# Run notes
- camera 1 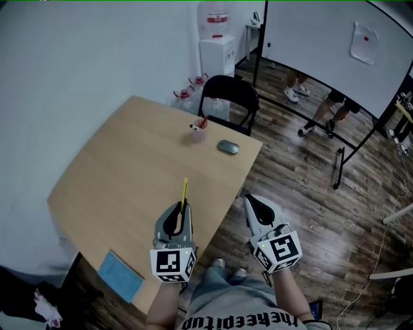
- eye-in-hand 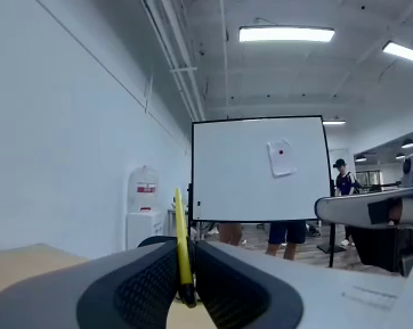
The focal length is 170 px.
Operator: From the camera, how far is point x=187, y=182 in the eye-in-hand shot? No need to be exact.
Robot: 14 feet
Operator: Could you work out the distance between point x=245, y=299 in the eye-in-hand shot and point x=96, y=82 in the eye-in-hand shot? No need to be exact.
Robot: 5 feet
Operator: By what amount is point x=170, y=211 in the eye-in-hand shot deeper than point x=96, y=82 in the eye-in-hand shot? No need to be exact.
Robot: 6 feet
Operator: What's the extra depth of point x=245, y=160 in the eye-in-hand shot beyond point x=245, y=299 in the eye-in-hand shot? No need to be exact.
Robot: 4 feet
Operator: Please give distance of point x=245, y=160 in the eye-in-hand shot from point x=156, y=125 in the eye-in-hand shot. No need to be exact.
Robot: 5 feet
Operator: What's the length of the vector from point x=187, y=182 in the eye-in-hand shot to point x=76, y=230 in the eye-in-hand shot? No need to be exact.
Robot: 11 feet
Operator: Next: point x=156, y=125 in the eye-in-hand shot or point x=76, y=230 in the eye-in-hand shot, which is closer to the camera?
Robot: Point x=76, y=230 in the eye-in-hand shot
